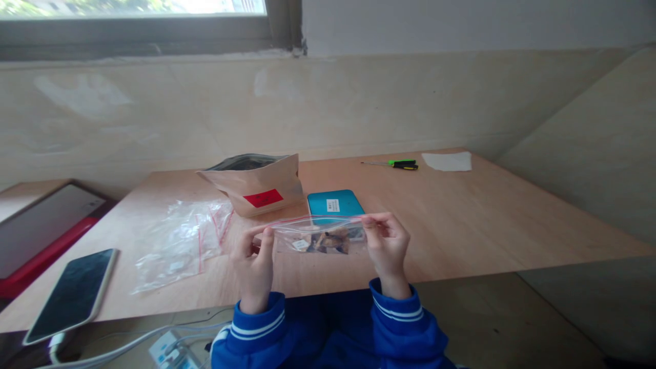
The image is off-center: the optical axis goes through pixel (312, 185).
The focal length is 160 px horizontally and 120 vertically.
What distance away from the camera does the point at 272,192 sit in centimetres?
32.9

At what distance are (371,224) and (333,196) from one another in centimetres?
21.6

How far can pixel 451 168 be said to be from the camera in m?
0.560

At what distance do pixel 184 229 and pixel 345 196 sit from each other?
392 millimetres

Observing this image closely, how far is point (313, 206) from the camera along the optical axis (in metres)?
0.418

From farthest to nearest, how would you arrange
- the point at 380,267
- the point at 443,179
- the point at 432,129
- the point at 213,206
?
the point at 432,129 > the point at 443,179 > the point at 213,206 > the point at 380,267

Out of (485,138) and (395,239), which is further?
(485,138)

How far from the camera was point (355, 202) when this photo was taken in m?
0.422

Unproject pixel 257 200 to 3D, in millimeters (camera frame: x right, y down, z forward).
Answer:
(-116, 42, 345)

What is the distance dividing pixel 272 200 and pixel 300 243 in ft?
0.537

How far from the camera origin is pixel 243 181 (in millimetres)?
280

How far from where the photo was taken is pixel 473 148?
636mm

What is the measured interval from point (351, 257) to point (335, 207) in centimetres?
14.5

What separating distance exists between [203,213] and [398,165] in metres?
0.623

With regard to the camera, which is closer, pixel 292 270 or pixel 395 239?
pixel 395 239

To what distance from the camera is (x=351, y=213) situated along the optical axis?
1.294ft

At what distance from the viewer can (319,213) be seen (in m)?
0.398

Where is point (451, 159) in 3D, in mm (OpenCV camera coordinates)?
(509, -129, 601)

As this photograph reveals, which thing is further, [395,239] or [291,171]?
[291,171]

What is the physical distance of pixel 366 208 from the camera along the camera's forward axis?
444 millimetres

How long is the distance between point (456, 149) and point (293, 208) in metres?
0.712

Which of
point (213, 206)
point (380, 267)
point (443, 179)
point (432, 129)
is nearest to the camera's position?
point (380, 267)

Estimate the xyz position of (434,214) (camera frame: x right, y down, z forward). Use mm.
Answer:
(312, 98, 420)
